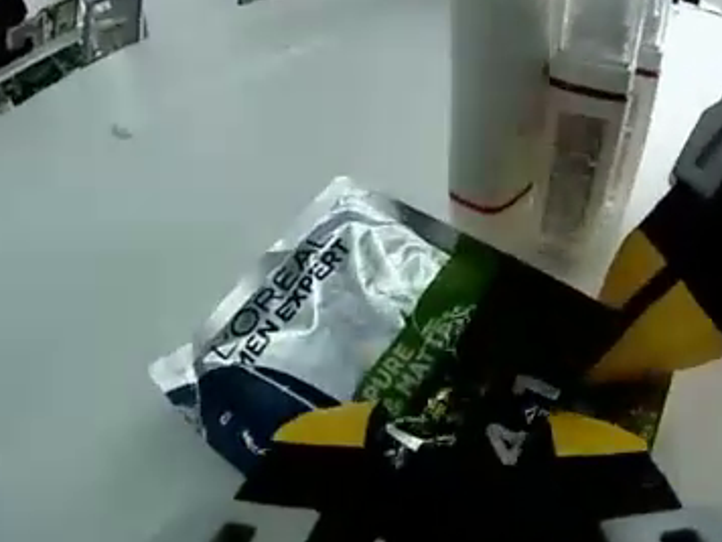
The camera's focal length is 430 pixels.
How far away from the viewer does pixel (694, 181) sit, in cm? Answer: About 10.2 centimetres.
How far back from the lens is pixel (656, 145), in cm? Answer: About 23.1 centimetres.
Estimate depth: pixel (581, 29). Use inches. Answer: About 4.0 inches.
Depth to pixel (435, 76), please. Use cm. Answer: About 35.1 centimetres.
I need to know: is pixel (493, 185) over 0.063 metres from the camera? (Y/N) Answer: Y.
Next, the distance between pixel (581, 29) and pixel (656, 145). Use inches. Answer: About 7.3 inches.
